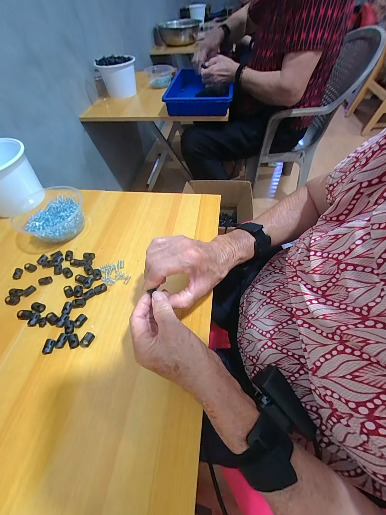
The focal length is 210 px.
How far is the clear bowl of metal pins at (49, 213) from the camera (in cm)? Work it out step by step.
Endpoints: (11, 218), (85, 218)
Actual size ~ 15.9 cm
Size in pixels = 85 - 11 = 74 px
Depth = focal length * actual size / size in pixels = 210 * 15.9 / 74 = 45.1 cm
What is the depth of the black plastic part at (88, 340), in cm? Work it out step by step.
Endpoints: (92, 333), (81, 347)
Actual size ~ 2.7 cm
Size in pixels = sqrt((92 - 81)**2 + (347 - 333)**2) = 18 px
Depth = focal length * actual size / size in pixels = 210 * 2.7 / 18 = 31.5 cm
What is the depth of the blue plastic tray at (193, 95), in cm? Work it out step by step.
Endpoints: (162, 96), (232, 96)
Actual size ~ 27.9 cm
Size in pixels = 232 - 162 = 70 px
Depth = focal length * actual size / size in pixels = 210 * 27.9 / 70 = 83.7 cm
